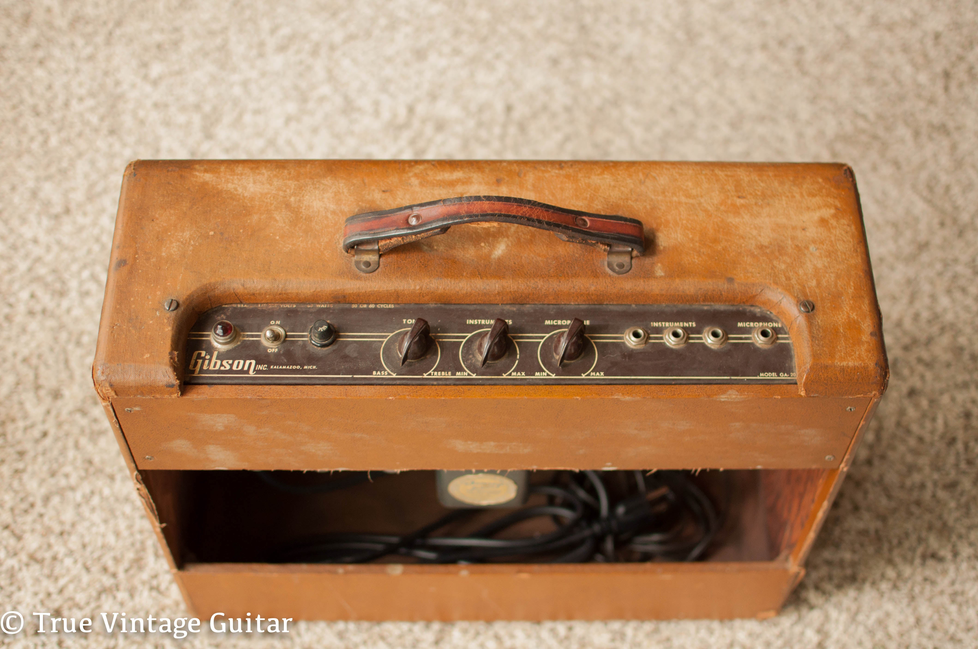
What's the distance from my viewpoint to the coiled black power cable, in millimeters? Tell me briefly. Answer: Around 1086 mm.
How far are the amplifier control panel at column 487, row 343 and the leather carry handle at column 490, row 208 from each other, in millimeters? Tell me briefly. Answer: Somewhere around 85 mm.
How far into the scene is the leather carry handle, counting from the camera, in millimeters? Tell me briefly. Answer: 812 mm from the camera.
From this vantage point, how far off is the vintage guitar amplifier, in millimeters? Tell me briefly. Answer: Maybe 838 mm.
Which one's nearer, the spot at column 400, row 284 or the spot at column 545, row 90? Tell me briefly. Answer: Should be the spot at column 400, row 284.
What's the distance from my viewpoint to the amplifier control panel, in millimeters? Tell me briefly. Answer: Around 827 mm.
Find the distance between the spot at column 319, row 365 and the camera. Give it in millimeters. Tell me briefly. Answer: 840 mm from the camera.
